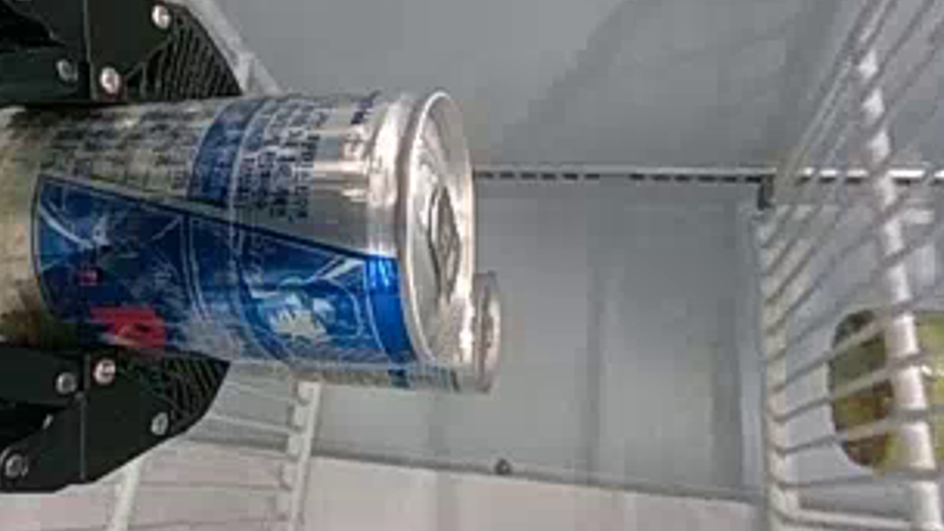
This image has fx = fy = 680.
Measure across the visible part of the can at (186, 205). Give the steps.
Physical span ~ 5.0 cm
Edge pixels: (186, 104), (186, 349)
Apparent span = 349 - 104 = 245 px
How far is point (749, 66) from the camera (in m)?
0.317
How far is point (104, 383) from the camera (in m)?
0.131
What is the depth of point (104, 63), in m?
0.133
